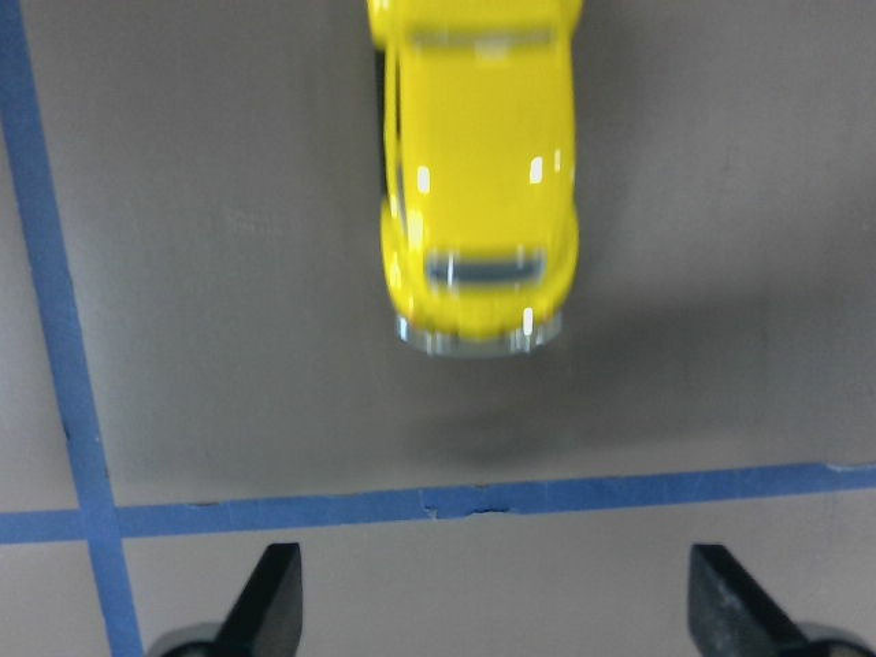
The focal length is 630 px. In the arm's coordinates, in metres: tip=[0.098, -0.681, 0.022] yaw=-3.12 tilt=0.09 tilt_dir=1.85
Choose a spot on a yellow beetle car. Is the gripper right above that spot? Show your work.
Yellow beetle car: at (475, 92)
Going straight down, the gripper lands at: (483, 517)
Gap right in the image ≈ -0.004 m
Gap up in the image ≈ 0.109 m
Image right, in the arm's axes = (cos(yaw), sin(yaw)) = (cos(-3.12), sin(-3.12)) = (-1.000, -0.022)
Image up, in the arm's axes = (-sin(yaw), cos(yaw)) = (0.022, -1.000)
Move = gap right * image right + gap up * image up = -0.004 * (-1.000, -0.022) + 0.109 * (0.022, -1.000) = (0.006, -0.109) m
Target = tip + move = (0.098, -0.681) + (0.006, -0.109) = (0.104, -0.790) m
Length of the move = sqrt(0.006^2 + (-0.109)^2) = 0.109 m
Lined up (within 0.02 m)? 0.109 >= 0.02, so no
